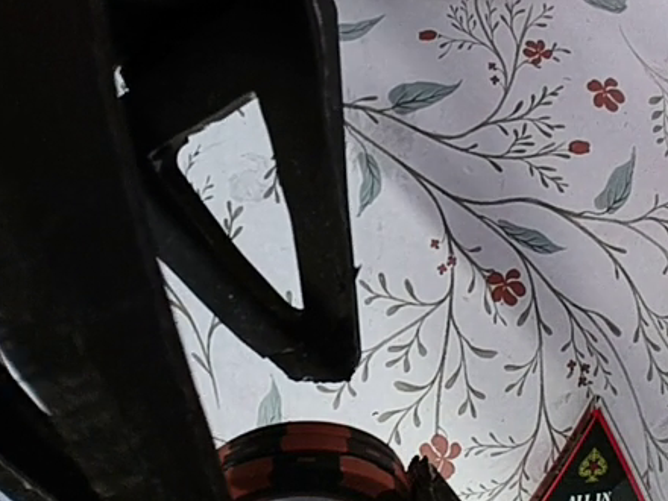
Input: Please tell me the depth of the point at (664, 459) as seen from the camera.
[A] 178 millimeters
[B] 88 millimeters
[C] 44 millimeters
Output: A
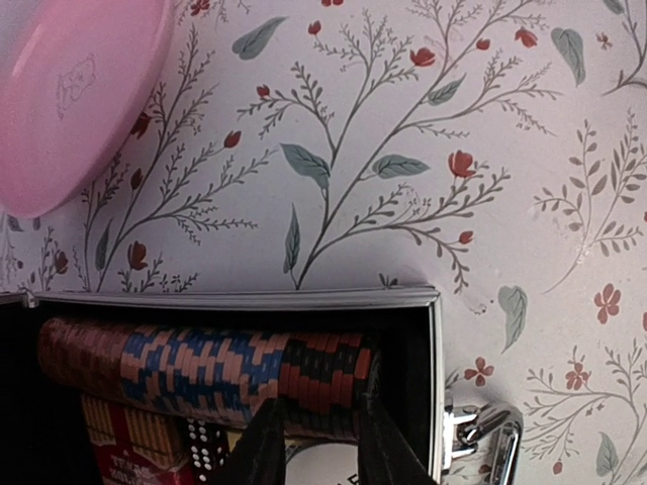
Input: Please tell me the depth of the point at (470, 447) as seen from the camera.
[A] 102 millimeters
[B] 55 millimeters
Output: A
